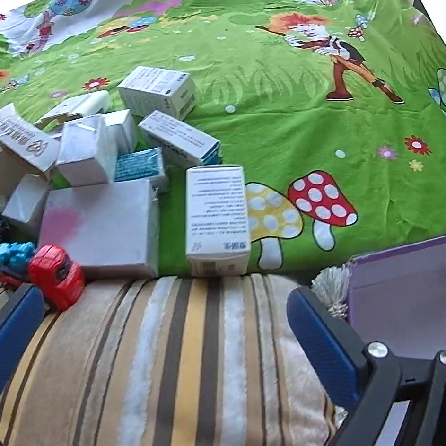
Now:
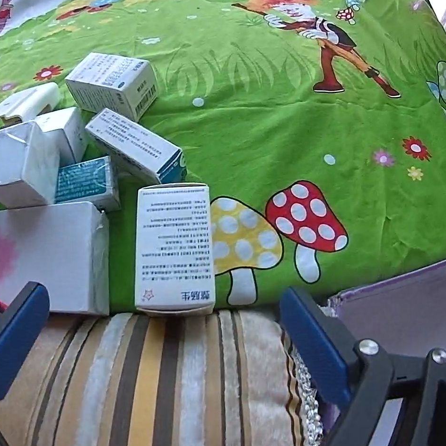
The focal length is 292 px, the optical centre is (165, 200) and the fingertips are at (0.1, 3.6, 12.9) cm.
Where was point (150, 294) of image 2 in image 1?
[199, 245]
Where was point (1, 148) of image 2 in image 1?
[72, 135]
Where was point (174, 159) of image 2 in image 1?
[214, 148]
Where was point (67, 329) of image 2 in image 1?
[123, 284]
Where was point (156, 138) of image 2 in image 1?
[199, 133]
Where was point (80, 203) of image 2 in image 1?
[138, 180]
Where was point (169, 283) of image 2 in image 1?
[214, 236]
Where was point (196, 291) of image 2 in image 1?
[235, 241]
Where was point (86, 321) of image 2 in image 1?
[138, 279]
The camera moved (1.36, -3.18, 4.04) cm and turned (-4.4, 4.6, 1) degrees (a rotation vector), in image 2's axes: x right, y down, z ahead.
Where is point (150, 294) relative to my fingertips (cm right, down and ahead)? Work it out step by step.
In image 1: (199, 245)
Lens distortion: small
Corrected for the turn = (199, 245) rotated by (4.4, -4.6, -1) degrees = (176, 222)
Parallax in y = 222 - 294 = -72 px
Pixels from centre = 222 - 200 = 22 px
Depth = (focal length * move down - pixels from centre * move ahead) / parallax = (292 * (-3.18) - 22 * 4.04) / (-72) = (-928.56 - 88.88) / (-72) = -1017.44 / (-72) = 14.1 cm
Right of the camera = (x - centre x) * depth / focal length = (150 - 165) * 14.1 / 292 = -0.7 cm
Down from the camera = (y - centre y) * depth / focal length = (294 - 200) * 14.1 / 292 = 4.5 cm
Offset = (right, down, depth) - fingertips = (-0.7, 4.5, 14.1) - (0.1, 3.6, 12.9) = (-0.8, 0.9, 1.2) cm
Between the fingers? maybe
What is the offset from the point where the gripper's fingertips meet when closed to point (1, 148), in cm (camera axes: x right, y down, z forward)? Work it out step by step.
In image 1: (72, 135)
Lens distortion: too large to triangulate
Estimated depth ~ 15.9 cm
Right of the camera ~ -10.2 cm
Down from the camera ~ -3.2 cm
Offset = (right, down, depth) - fingertips = (-10.2, -3.2, 15.9) - (0.1, 3.6, 12.9) = (-10.3, -6.8, 3.0) cm
Between the fingers? no
